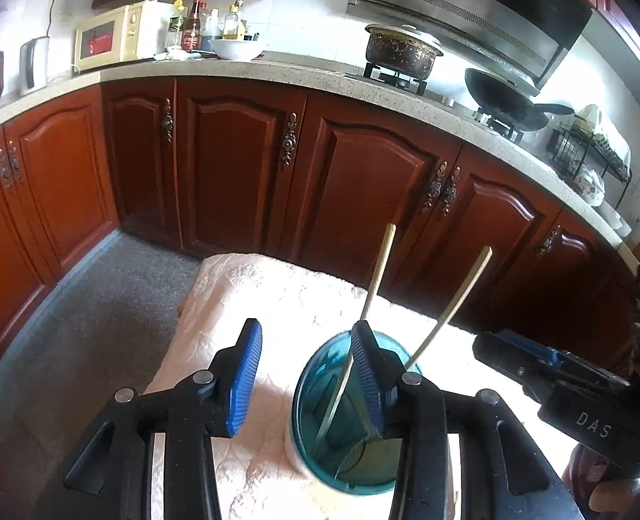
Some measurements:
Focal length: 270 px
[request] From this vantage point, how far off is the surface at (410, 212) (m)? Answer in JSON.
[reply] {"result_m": 0.715}
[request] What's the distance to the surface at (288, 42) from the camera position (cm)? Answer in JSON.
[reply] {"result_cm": 89.9}
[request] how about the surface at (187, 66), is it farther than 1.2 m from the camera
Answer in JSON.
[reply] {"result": false}
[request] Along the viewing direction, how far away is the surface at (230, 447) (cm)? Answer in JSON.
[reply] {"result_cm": 21.4}
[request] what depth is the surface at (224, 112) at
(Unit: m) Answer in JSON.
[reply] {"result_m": 0.636}
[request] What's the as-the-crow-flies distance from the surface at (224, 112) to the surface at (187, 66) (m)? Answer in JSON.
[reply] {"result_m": 0.189}
